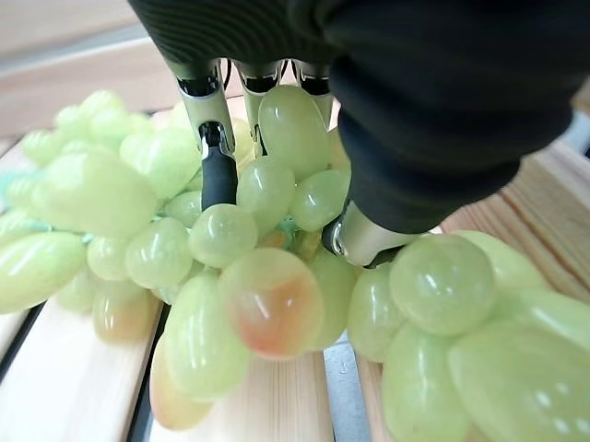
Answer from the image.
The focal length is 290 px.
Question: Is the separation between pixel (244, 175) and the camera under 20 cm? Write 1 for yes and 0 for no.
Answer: 1

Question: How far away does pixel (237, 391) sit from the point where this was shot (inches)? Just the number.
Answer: 5.4

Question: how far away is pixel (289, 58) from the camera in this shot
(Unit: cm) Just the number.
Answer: 8.2

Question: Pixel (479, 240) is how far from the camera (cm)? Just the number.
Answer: 13.1

